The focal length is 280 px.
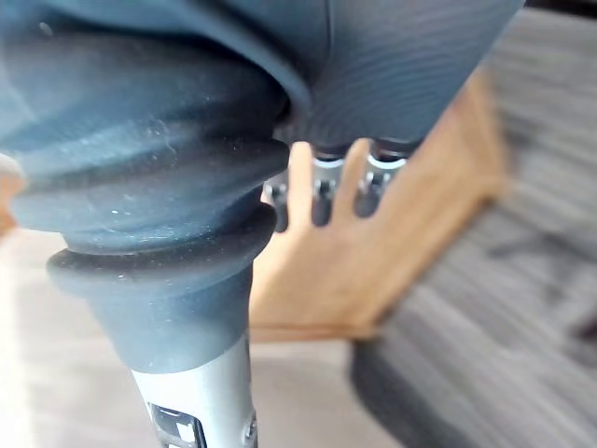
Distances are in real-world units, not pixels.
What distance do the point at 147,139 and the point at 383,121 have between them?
68 mm

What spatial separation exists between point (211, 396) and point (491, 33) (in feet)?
0.385

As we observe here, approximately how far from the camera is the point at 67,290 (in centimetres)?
6.2

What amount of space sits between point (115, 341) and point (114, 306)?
1.5cm

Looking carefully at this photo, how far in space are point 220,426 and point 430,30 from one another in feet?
0.402

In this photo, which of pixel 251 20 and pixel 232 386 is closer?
pixel 251 20

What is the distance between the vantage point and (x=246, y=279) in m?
0.075

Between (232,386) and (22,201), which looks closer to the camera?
(22,201)

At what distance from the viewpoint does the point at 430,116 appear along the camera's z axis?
0.084m

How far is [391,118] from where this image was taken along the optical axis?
86 mm

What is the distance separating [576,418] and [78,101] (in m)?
0.663

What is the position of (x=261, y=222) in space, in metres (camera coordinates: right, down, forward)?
(-0.008, -0.003, 0.069)

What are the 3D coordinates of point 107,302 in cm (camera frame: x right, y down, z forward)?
(-3.9, 1.4, 6.0)

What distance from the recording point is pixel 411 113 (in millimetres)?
84

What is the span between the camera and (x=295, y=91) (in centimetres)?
6.5

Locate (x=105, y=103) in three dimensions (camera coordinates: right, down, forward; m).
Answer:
(-0.029, -0.021, 0.044)

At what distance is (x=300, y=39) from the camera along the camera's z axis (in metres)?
0.058

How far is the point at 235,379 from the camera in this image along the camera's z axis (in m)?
0.081

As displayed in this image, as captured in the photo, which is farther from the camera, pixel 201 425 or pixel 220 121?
pixel 201 425

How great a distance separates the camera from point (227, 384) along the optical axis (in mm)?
79

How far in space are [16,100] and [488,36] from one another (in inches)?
3.85
